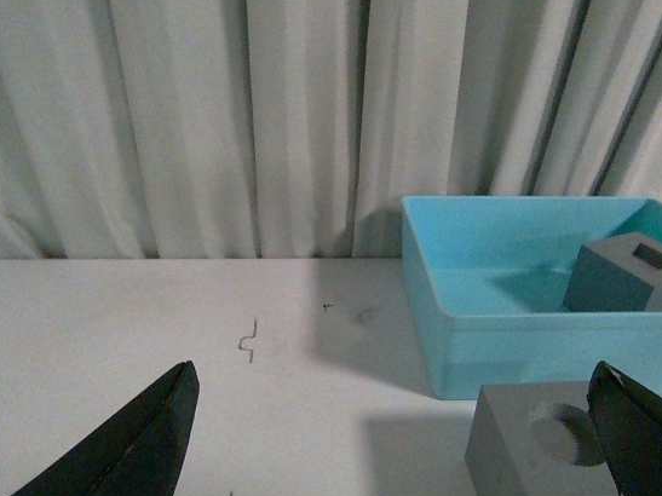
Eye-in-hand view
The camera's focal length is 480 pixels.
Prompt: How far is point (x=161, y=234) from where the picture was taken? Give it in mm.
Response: 617mm

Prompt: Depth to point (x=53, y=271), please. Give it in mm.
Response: 613mm

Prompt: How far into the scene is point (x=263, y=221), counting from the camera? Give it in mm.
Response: 614mm

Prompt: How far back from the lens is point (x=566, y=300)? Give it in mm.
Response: 541mm

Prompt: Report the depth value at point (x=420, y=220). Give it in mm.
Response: 587mm

